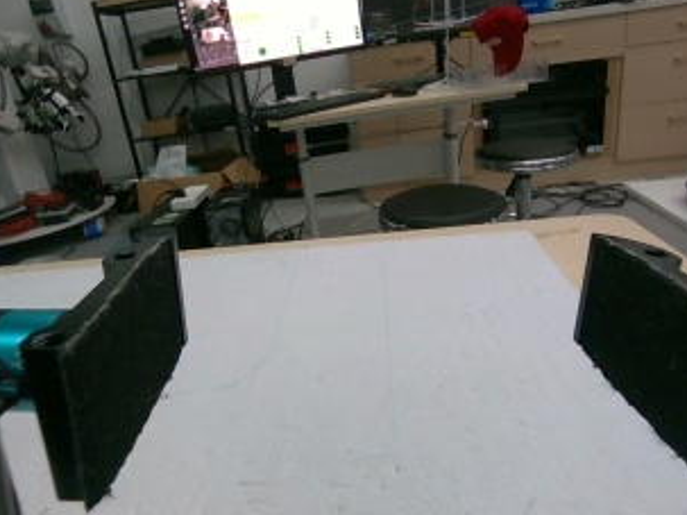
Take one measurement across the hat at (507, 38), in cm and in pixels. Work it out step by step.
Actual size ~ 17.7 cm
Edge pixels: (492, 8), (519, 60)
Size in the image = sqrt((519 - 492)**2 + (60 - 8)**2) = 59 px
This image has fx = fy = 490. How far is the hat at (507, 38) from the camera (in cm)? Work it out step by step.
Depth = focal length * actual size / size in the image = 490 * 17.7 / 59 = 147.0 cm
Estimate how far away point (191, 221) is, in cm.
173.7
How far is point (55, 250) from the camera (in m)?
2.725
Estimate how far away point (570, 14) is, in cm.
235.1
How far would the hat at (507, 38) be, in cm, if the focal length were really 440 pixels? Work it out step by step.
Depth = focal length * actual size / size in the image = 440 * 17.7 / 59 = 132.0 cm
